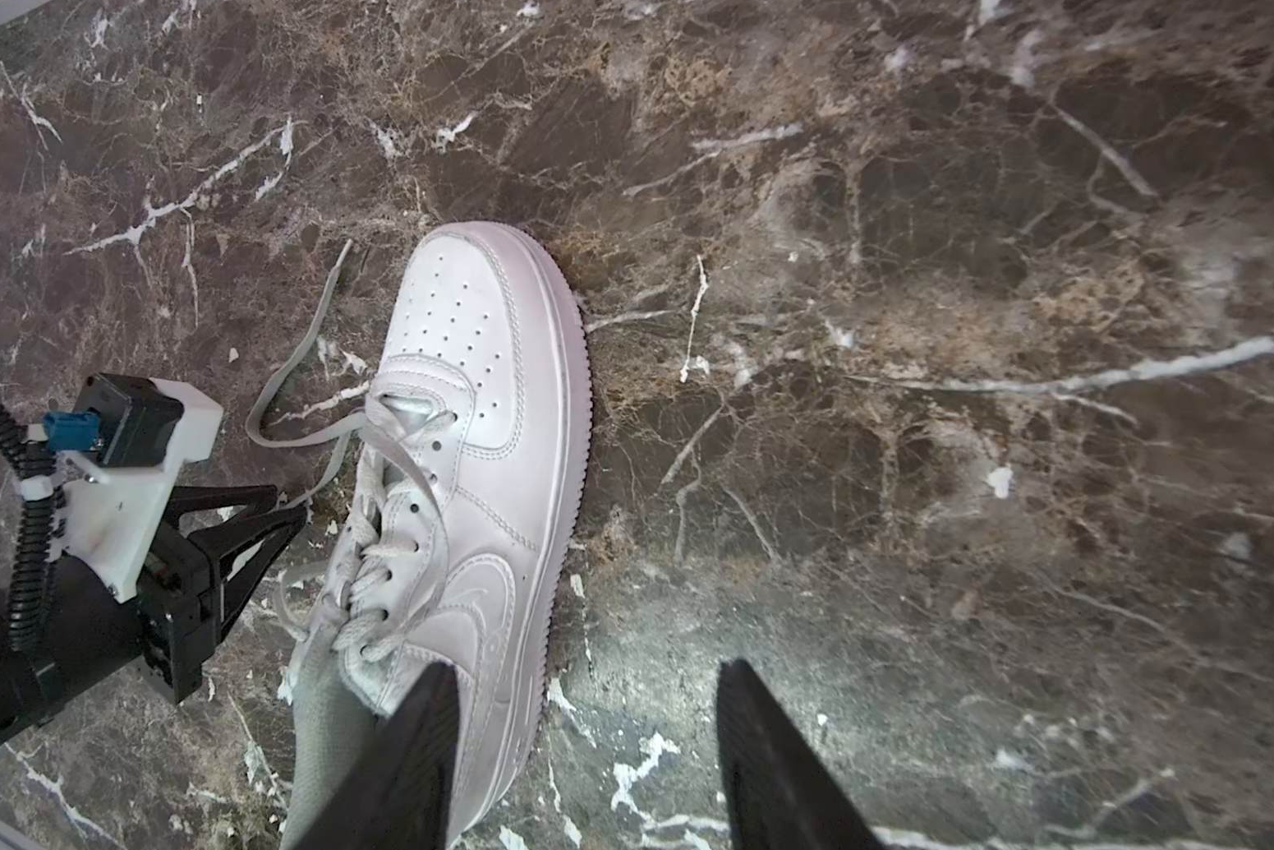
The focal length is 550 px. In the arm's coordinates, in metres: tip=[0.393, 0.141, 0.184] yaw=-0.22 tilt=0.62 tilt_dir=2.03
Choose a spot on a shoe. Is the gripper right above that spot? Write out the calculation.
Shoe: at (443, 569)
Going straight down, the gripper lands at: (736, 495)
Gap right in the image: about -0.106 m
Gap up in the image: about -0.023 m
Image right, in the arm's axes = (cos(yaw), sin(yaw)) = (cos(-0.22), sin(-0.22)) = (0.976, -0.218)
Image up, in the arm's axes = (-sin(yaw), cos(yaw)) = (0.218, 0.976)
Move = gap right * image right + gap up * image up = -0.106 * (0.976, -0.218) + (-0.023) * (0.218, 0.976) = (-0.108, 0.001) m
Goal = tip + move = (0.393, 0.141) + (-0.108, 0.001) = (0.285, 0.142) m
Distance to move = sqrt((-0.108)^2 + 0.001^2) = 0.108 m
Lined up (within 0.02 m)? 0.108 >= 0.02, so no
